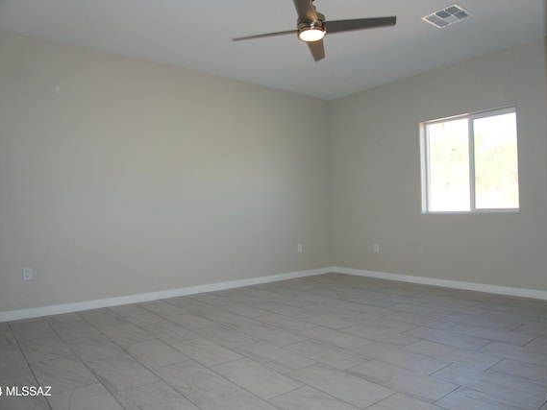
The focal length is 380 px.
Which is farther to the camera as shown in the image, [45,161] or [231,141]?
[231,141]

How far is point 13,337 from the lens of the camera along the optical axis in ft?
9.91

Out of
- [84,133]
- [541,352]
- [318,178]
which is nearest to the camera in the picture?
[541,352]

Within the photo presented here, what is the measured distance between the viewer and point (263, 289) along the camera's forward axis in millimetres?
4907

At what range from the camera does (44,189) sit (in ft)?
12.4

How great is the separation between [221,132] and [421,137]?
270cm

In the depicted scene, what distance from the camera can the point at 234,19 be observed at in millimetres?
3525

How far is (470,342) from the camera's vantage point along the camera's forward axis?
2776 millimetres

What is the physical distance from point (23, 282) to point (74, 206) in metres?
0.84

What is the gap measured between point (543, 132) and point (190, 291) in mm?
4328

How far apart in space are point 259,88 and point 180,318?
339 centimetres

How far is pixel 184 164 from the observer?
15.4 ft

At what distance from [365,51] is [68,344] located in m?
4.05

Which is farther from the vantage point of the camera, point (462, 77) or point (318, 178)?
point (318, 178)

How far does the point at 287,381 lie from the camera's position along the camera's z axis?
7.05 ft

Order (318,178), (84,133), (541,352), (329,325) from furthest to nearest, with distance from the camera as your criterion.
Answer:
(318,178) → (84,133) → (329,325) → (541,352)

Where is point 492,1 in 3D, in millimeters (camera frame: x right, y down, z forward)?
(1900, -1766, 3294)

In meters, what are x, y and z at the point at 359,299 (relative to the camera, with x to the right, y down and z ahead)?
(0.95, 1.05, 4.24)

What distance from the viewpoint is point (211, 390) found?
2.05 metres

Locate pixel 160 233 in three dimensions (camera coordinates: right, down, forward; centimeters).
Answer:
(-133, 34, 447)

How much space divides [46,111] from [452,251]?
15.9 ft

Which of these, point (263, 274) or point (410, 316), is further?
point (263, 274)

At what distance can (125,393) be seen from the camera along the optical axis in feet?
6.66
